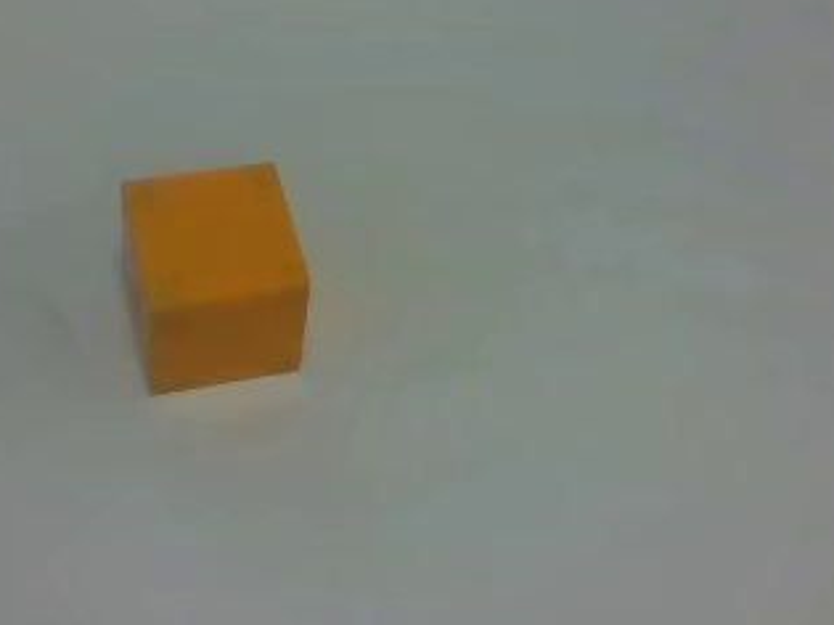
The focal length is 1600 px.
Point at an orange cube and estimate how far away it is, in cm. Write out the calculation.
Position in the image: (213, 279)
Opposite edges: (200, 172), (235, 381)
Size in pixels = sqrt((235 - 200)^2 + (381 - 172)^2) = 212 px
Real size: about 5.4 cm
Depth = focal length * real size / size in pixels = 1600 * 5.4 / 212 = 40.8 cm
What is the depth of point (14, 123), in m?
0.455
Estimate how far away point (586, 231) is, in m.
0.449
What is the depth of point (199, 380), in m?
0.405
